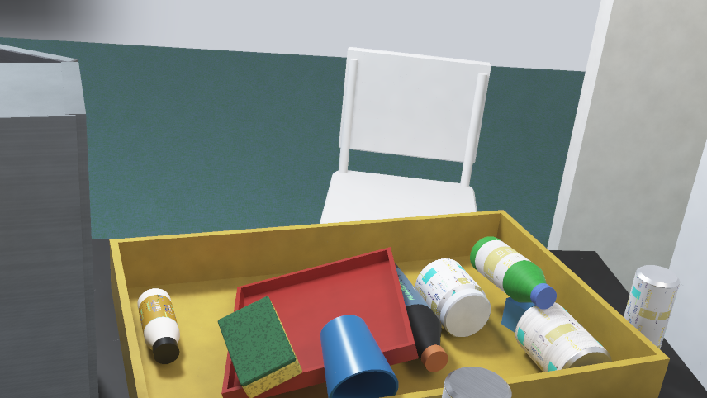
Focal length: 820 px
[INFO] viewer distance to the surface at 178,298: 111.4 cm
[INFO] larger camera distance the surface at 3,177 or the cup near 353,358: the cup near 353,358
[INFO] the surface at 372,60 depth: 240.7 cm
